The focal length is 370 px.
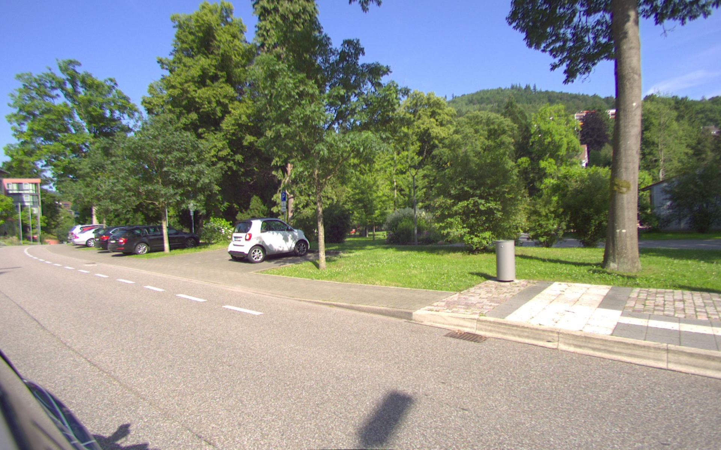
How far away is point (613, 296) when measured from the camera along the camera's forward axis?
5.78 meters

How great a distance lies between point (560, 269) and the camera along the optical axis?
318 inches

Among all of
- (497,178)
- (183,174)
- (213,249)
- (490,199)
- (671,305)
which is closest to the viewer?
(671,305)

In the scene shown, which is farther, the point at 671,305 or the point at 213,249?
the point at 213,249

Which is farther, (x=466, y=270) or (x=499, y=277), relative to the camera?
(x=466, y=270)

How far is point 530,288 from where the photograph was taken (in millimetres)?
6538

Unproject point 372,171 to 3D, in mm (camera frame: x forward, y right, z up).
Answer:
(11802, 557, 1605)

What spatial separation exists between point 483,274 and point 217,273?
7738mm

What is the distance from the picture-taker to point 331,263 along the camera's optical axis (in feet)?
39.5

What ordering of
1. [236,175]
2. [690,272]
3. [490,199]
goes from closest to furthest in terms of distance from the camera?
[690,272] < [490,199] < [236,175]

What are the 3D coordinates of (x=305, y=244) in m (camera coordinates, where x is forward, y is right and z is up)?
(14.56, -1.92, -0.77)

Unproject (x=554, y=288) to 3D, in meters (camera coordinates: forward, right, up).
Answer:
(6.44, 3.43, -1.09)

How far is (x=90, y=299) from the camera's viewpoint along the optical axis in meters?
8.08

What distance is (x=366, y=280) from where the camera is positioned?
8.55 m

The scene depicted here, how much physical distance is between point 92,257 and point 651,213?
1130 inches

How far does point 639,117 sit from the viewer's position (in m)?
7.50

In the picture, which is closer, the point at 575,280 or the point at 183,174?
the point at 575,280

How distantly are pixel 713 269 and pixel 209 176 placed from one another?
1804cm

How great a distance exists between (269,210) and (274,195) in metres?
1.49

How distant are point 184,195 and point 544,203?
52.1 feet

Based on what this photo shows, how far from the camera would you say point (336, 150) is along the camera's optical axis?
10.0 metres

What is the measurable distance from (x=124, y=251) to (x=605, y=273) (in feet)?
65.1

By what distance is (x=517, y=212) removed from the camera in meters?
11.5
